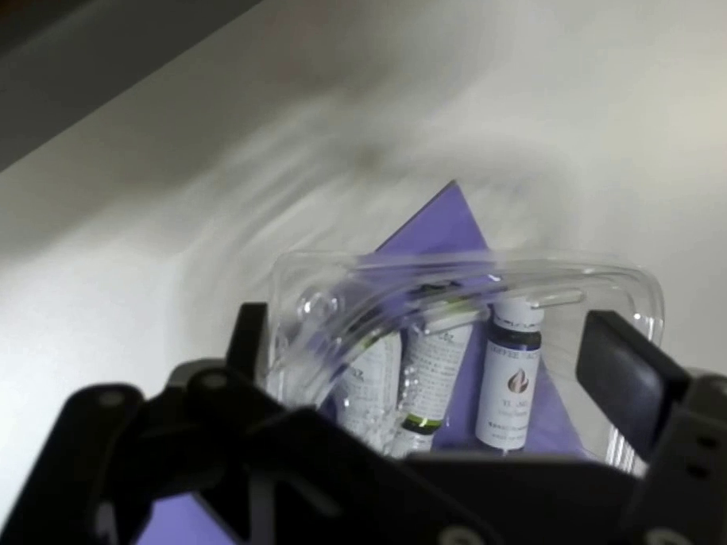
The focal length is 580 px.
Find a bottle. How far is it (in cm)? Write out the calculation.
Location: (515, 323)
Endpoints: (484, 371), (536, 377)
Size in the image = √((536 − 484)² + (377 − 371)²) = 52 px
True size ≈ 2.5 cm
Distance from the camera = focal length × true size / size in the image = 580 × 2.5 / 52 = 27.9 cm
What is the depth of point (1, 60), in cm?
17.0
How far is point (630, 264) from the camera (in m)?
0.34
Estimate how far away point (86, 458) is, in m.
0.09
